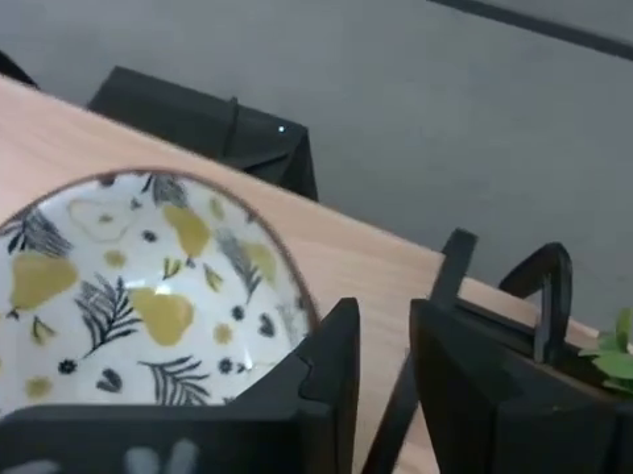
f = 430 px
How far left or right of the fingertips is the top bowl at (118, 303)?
124 millimeters to the left
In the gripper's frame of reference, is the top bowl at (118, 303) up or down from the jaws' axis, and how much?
49 millimeters down
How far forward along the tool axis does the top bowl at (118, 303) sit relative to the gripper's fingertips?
94 millimeters
